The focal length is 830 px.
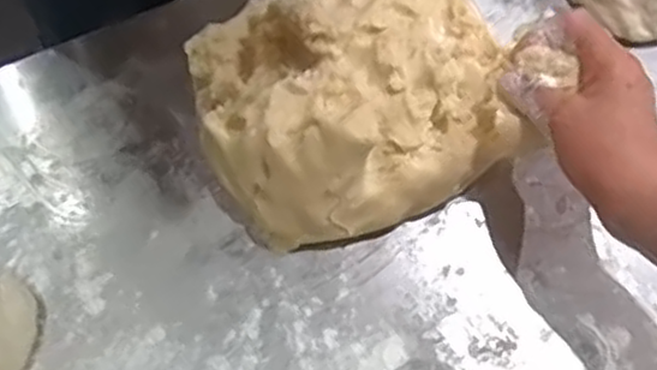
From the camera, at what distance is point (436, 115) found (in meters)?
0.524

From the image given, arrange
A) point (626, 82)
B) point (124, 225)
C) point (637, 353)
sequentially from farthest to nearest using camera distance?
point (124, 225), point (637, 353), point (626, 82)

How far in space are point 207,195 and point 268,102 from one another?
9.5 centimetres

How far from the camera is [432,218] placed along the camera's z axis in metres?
0.566

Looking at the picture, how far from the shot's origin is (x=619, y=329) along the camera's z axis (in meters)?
0.534

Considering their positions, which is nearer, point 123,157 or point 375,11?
point 375,11

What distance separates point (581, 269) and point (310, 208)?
0.617ft

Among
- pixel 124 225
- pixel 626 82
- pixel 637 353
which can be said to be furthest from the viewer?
pixel 124 225

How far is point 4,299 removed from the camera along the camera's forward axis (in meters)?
0.530

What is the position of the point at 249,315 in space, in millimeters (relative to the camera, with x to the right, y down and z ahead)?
(-51, 85, 550)

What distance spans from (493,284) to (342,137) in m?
0.151

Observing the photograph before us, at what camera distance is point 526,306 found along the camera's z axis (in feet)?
1.778

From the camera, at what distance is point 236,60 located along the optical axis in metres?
0.568

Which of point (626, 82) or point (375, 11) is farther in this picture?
point (375, 11)

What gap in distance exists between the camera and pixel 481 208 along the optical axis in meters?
0.566

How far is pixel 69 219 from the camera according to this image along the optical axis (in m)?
0.585

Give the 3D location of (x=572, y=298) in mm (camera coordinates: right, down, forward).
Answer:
(161, 75, 543)

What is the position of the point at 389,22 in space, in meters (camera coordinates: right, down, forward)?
(0.040, -0.107, 0.541)

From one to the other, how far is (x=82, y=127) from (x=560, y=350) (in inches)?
14.51

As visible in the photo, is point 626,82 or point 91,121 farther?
point 91,121

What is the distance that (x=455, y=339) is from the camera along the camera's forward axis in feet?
1.768

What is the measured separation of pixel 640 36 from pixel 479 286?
22.1cm

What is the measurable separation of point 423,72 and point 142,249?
22.4 centimetres
